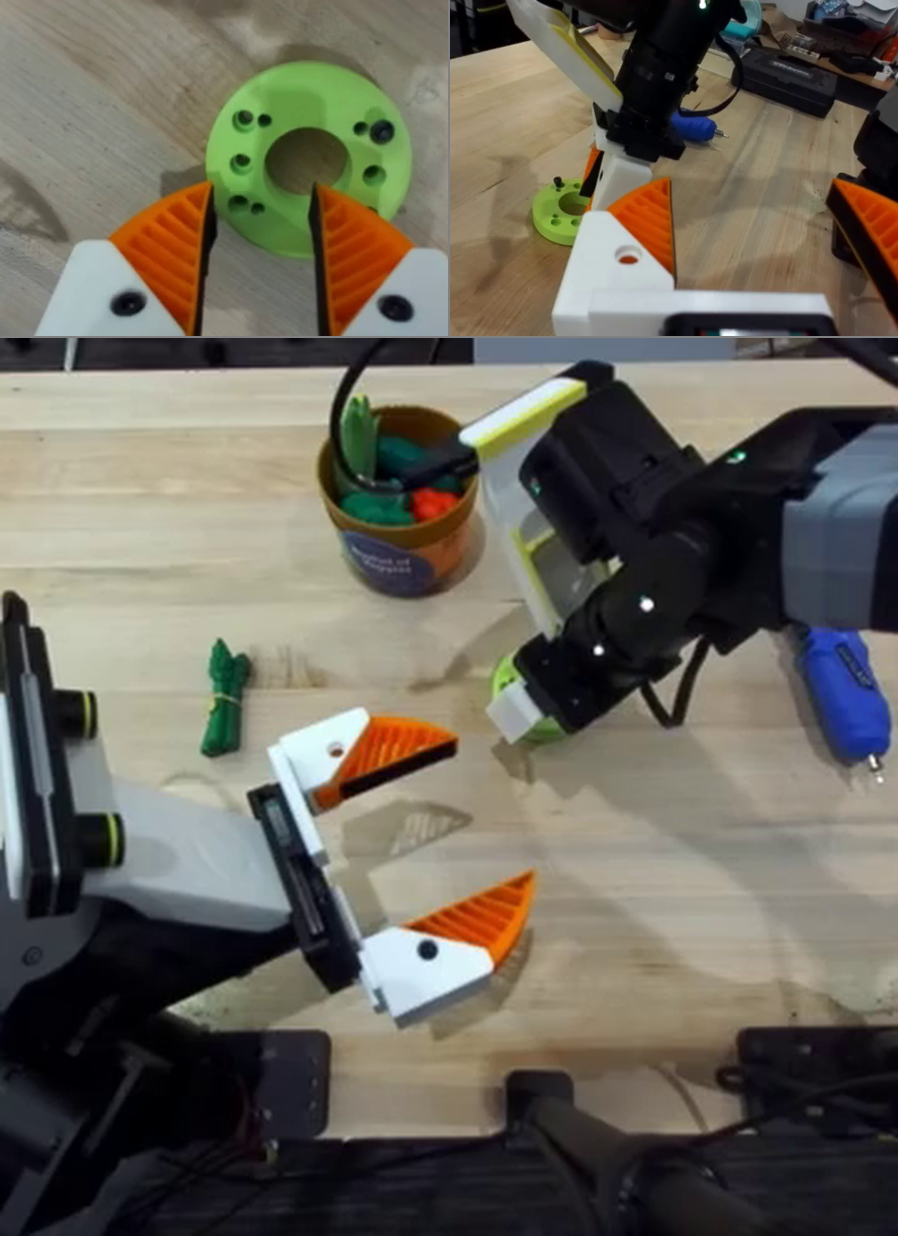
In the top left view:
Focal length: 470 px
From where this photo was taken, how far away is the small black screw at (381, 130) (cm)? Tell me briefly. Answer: In camera coordinates, the small black screw at (381, 130) has a depth of 19.4 cm.
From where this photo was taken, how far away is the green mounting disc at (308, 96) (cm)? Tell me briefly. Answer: In camera coordinates, the green mounting disc at (308, 96) has a depth of 19.2 cm.
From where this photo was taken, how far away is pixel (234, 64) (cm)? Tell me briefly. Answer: In camera coordinates, pixel (234, 64) has a depth of 20.8 cm.
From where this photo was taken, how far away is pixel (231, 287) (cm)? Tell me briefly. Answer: In camera coordinates, pixel (231, 287) has a depth of 24.2 cm.
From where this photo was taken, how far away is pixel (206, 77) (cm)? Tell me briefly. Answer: In camera coordinates, pixel (206, 77) has a depth of 21.1 cm.
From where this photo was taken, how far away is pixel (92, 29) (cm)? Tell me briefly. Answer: In camera coordinates, pixel (92, 29) has a depth of 21.1 cm.
